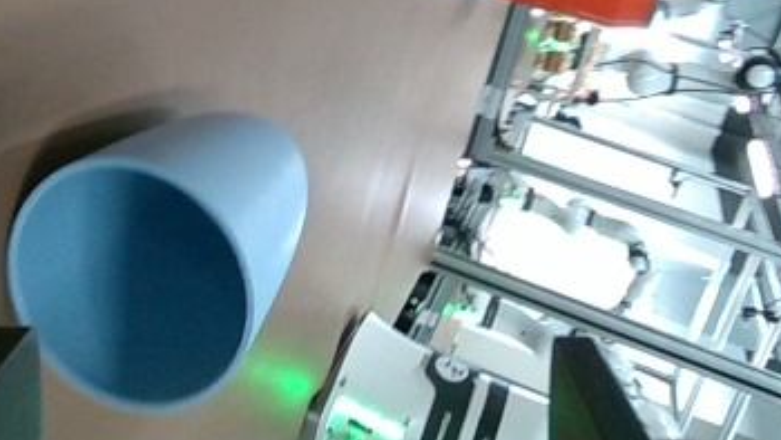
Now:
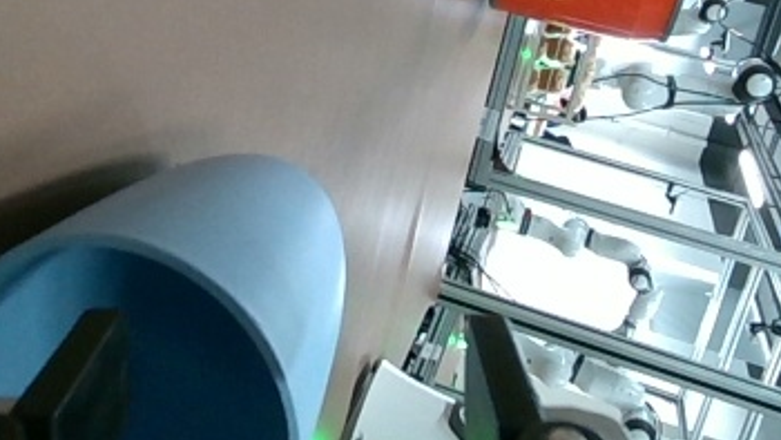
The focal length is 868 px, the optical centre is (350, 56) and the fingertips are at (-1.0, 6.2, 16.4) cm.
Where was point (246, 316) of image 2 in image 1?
[230, 232]
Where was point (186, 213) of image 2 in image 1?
[184, 151]
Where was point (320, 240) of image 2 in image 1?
[287, 182]
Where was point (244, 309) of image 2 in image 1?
[229, 227]
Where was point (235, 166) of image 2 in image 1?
[230, 121]
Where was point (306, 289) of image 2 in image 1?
[274, 218]
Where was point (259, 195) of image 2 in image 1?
[246, 145]
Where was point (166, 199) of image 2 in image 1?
[170, 140]
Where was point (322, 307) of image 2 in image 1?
[285, 232]
